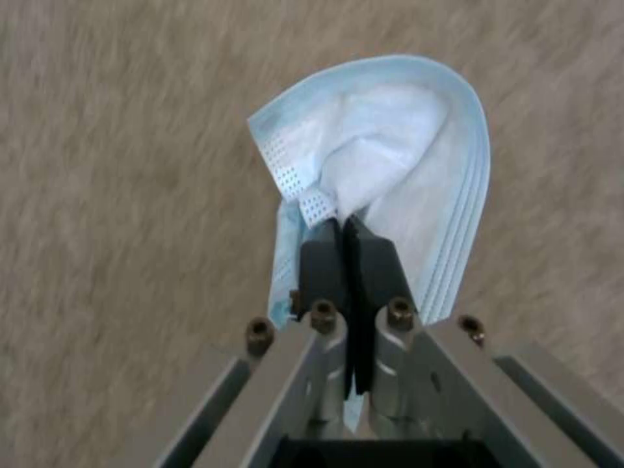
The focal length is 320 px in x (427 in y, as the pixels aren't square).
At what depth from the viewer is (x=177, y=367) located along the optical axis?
0.550 feet

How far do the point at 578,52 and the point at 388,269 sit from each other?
0.168 meters

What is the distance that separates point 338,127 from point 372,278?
68 mm

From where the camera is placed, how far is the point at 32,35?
0.188 metres

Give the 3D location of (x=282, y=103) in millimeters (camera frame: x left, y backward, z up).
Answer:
(15, -155, 47)

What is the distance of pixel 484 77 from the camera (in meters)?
0.181

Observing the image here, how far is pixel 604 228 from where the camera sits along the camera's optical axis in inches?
6.75

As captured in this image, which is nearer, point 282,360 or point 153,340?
point 282,360

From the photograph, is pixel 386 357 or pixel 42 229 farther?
pixel 42 229

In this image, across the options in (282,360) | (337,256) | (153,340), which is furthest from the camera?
(153,340)

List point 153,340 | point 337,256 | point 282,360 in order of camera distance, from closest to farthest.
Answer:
point 282,360 < point 337,256 < point 153,340

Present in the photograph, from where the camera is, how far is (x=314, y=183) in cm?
15.5

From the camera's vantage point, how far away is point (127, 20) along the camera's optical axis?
0.618 ft

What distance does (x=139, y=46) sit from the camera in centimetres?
18.7

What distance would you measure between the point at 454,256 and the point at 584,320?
78 mm

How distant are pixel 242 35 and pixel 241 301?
0.116m

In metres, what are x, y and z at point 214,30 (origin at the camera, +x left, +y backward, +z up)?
(0.058, -0.187, 0.090)

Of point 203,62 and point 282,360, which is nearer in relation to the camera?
point 282,360

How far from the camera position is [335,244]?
0.415 feet

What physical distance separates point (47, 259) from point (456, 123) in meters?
0.224

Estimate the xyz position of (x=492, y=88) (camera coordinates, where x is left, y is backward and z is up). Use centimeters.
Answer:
(-10.3, -18.0, 6.2)

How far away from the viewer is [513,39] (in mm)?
183

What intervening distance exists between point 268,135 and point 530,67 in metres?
0.153
